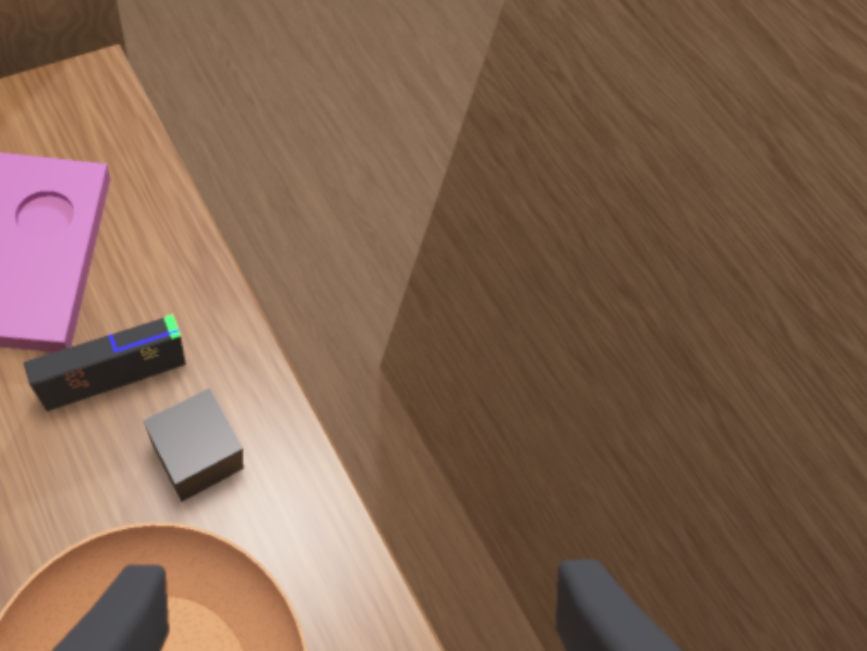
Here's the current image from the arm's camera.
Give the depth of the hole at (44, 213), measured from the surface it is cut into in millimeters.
6
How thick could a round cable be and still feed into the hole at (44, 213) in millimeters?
33
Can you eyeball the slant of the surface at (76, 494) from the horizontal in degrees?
0
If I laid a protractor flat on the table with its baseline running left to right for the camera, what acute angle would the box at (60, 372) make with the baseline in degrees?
26
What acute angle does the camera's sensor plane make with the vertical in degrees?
61
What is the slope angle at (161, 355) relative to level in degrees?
90
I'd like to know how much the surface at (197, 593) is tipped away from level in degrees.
50
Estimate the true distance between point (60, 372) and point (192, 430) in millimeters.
71
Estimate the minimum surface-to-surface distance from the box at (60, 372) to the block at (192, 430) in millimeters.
31
